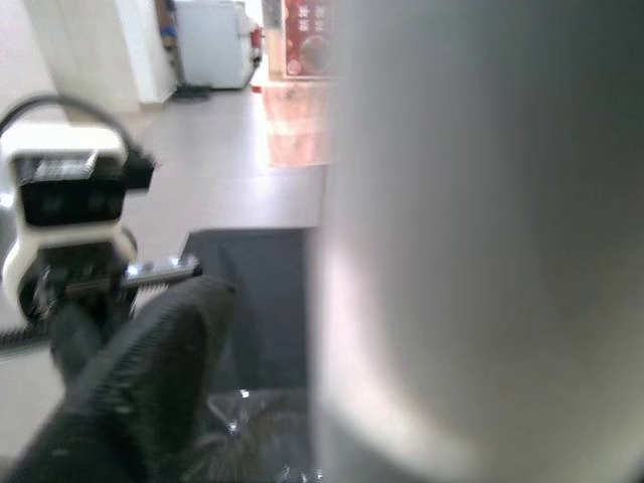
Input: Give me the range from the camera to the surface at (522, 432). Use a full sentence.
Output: Measured from the camera, the surface at (522, 432) is 0.055 m away.
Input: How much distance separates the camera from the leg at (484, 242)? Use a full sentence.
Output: In this image, the depth of the leg at (484, 242) is roughly 0.064 m.
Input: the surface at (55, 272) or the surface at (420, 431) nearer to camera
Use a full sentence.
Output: Comparing how far the surface at (55, 272) and the surface at (420, 431) are from the camera, the nearer is the surface at (420, 431).
